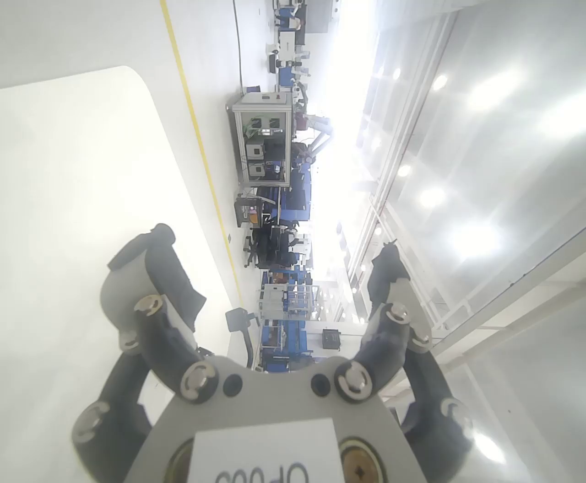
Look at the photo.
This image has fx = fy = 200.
i need the depth for the spot at (316, 235)
Round it.
Answer:
6.9 metres
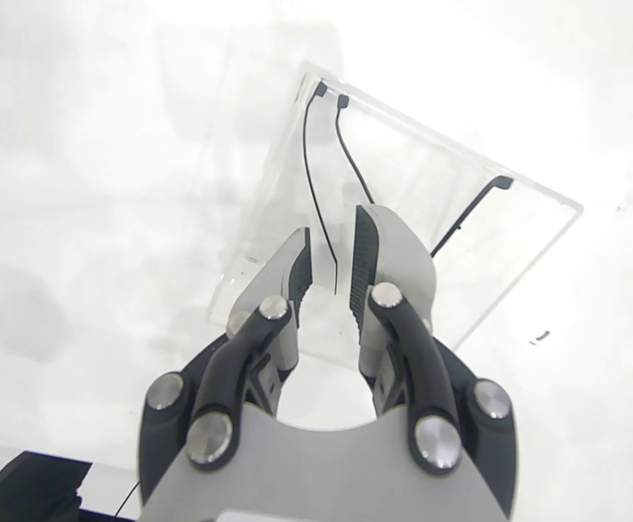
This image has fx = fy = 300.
i need the depth for the spot at (473, 21)
Round it.
Answer:
0.1 metres
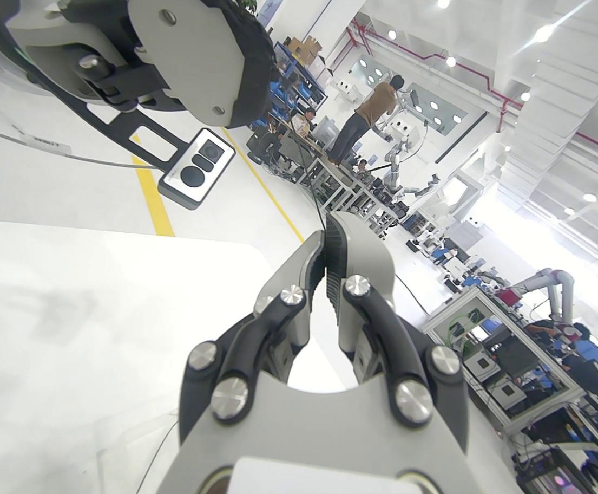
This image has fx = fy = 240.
i need the depth for the spot at (48, 145)
Round it.
Answer:
0.2 metres
